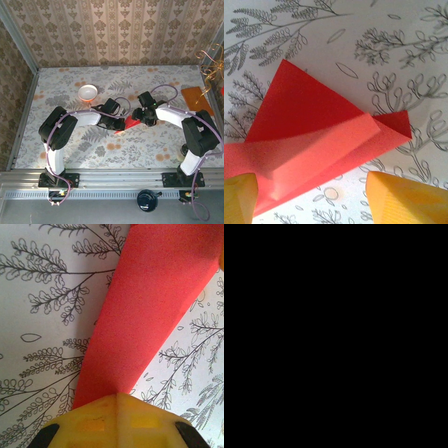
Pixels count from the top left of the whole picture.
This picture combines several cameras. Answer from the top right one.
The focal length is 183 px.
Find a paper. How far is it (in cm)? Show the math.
Location: (308, 135)
Edges: (275, 73), (328, 180)
Apparent size = sqrt((328 - 275)**2 + (180 - 73)**2) = 119 px
Actual size ~ 7.4 cm
Distance = focal length * actual size / apparent size = 183 * 7.4 / 119 = 11.4 cm
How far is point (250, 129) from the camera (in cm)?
12.4
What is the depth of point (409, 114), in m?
0.09
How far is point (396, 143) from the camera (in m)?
0.10
